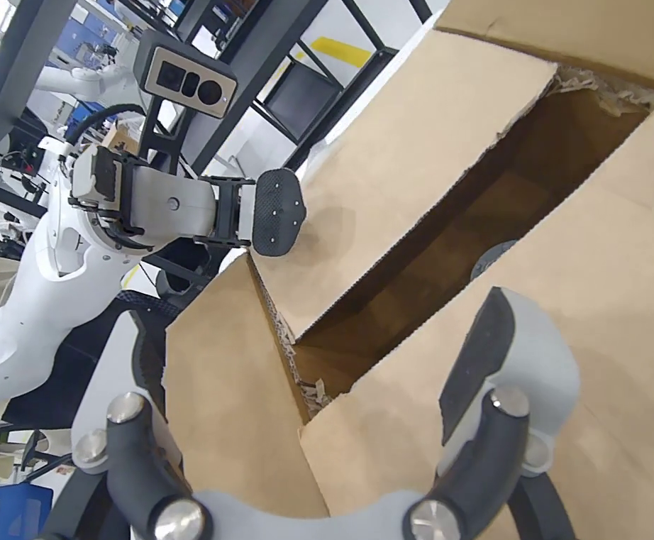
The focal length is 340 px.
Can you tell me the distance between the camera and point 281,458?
0.192m

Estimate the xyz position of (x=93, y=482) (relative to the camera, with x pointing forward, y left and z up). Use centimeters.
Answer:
(7.0, 5.0, -4.6)

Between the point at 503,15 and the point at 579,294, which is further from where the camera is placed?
the point at 503,15

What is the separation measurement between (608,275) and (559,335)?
6.9 centimetres

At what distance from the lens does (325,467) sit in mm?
175

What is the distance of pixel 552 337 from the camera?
78 millimetres

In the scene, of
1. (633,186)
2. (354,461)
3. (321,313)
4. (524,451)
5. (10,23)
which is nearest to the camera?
(524,451)

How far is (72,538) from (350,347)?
0.237 meters

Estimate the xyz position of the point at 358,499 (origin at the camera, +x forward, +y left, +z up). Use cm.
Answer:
(15.8, -1.5, -10.9)

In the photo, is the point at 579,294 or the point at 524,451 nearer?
the point at 524,451

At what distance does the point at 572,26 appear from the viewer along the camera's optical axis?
0.167 meters

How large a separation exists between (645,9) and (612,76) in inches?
1.35

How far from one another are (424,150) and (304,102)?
172.6 centimetres

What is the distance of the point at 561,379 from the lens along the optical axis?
0.240 feet

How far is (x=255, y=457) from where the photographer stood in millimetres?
201

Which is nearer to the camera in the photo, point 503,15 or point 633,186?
point 633,186

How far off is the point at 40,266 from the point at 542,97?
0.436 meters

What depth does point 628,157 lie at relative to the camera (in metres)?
0.132

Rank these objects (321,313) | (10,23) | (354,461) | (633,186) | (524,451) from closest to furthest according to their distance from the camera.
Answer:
1. (524,451)
2. (633,186)
3. (354,461)
4. (321,313)
5. (10,23)

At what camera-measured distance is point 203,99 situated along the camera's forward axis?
25.9 centimetres

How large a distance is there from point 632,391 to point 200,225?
246 millimetres

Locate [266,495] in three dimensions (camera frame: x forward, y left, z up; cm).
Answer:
(18.5, 3.3, -12.6)

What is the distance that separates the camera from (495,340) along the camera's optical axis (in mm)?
82
